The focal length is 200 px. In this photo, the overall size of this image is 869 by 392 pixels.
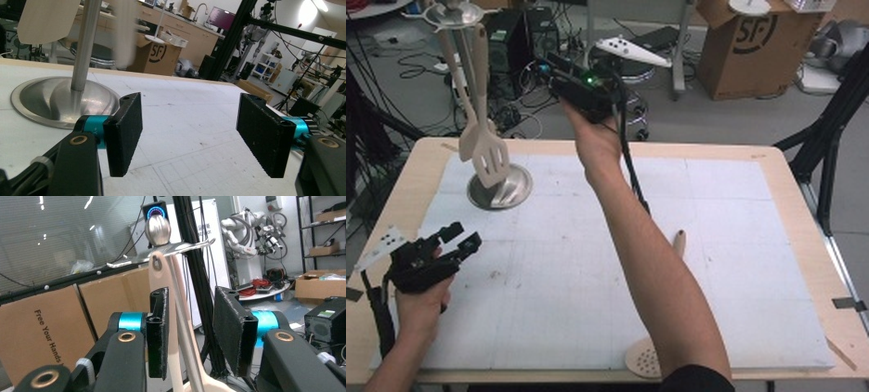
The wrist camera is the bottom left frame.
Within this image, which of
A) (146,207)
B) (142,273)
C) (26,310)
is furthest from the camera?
(142,273)

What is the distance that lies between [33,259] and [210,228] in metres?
1.914

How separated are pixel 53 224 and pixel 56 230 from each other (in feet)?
0.230

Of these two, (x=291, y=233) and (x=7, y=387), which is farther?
(x=291, y=233)

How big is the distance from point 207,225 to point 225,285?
2.385ft

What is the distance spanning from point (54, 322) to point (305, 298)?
2559 millimetres

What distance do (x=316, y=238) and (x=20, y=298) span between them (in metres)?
3.246

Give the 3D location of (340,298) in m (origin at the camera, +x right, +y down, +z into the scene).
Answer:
(1.249, 0.035, 1.495)

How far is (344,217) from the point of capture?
7.114ft

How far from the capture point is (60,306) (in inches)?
62.36

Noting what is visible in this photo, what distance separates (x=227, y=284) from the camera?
2.476 meters

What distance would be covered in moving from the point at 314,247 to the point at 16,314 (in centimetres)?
330.7

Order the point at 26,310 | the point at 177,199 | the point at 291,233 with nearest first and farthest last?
1. the point at 177,199
2. the point at 26,310
3. the point at 291,233

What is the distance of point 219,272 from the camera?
93.81 inches

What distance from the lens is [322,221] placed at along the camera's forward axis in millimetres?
2386

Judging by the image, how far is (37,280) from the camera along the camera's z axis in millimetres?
2101

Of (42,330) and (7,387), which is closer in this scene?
(42,330)

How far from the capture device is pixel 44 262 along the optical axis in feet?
6.965

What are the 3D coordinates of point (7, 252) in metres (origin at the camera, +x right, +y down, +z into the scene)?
(-1.631, -0.410, 1.961)

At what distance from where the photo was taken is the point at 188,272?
1.405 meters

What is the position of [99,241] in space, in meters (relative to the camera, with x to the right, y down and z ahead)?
(-0.876, -0.632, 2.409)

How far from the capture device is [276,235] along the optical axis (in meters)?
2.827

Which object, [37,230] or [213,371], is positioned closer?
[213,371]
